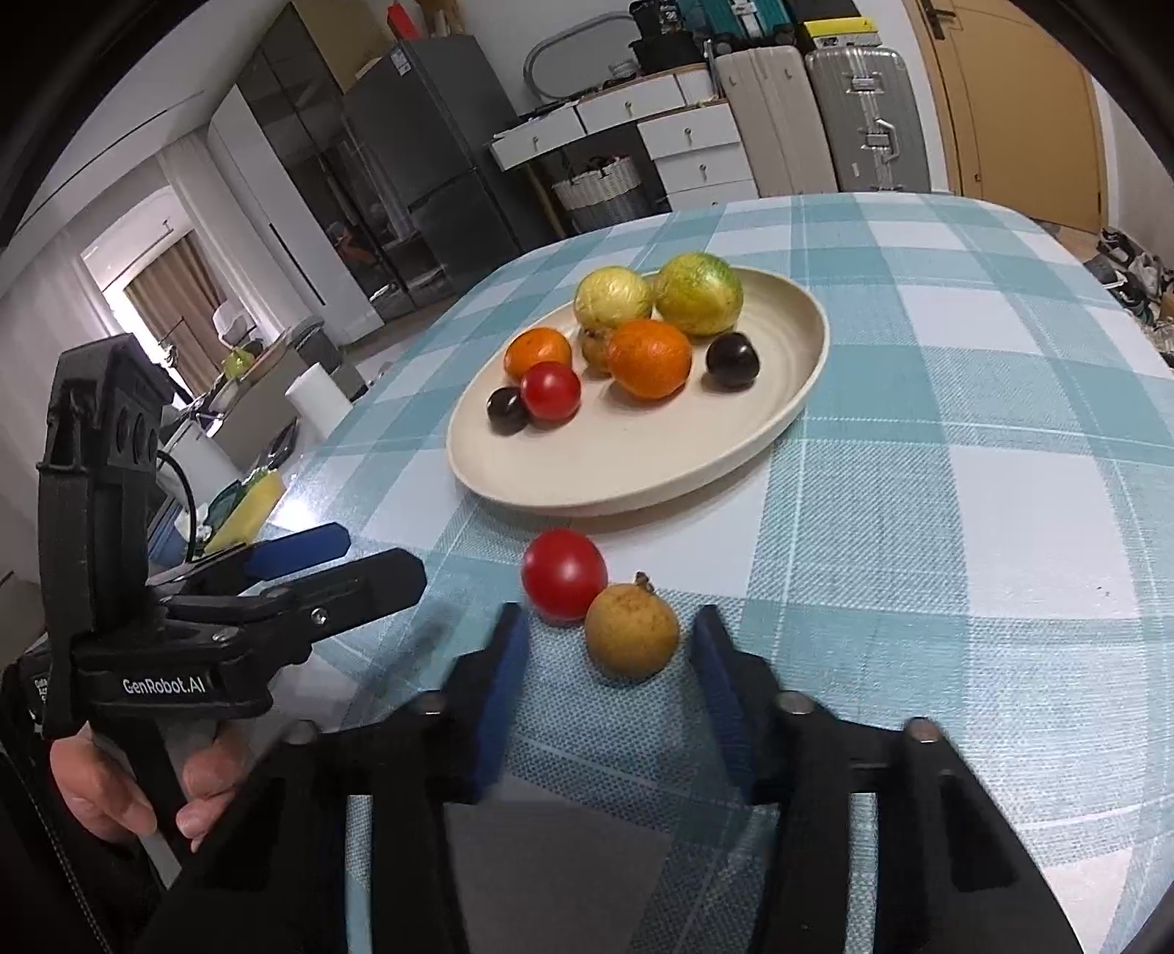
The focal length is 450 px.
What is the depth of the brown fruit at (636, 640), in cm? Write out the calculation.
Actual span ~ 2.9 cm
Edges: (600, 594), (660, 671)
Apparent span = sqrt((660 - 600)**2 + (671 - 594)**2) = 98 px
Depth = focal length * actual span / apparent span = 450 * 2.9 / 98 = 13.3 cm
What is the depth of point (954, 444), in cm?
14.0
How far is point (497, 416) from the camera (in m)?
0.24
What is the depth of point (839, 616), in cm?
12.3
